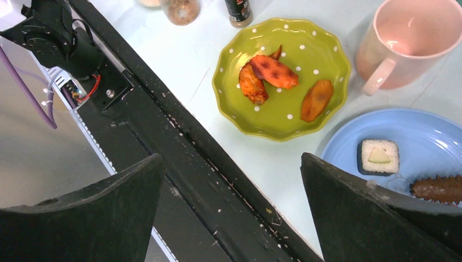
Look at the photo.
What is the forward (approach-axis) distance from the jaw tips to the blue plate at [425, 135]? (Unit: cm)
10 cm
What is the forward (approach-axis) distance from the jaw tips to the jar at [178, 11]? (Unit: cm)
33 cm
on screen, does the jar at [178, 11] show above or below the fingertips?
Above
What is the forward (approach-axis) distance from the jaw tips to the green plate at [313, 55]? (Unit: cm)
23 cm
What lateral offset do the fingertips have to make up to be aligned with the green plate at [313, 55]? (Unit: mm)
Right by 121 mm
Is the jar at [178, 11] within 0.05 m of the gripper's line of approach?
No
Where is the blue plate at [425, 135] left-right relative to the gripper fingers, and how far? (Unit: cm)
Right by 24 cm
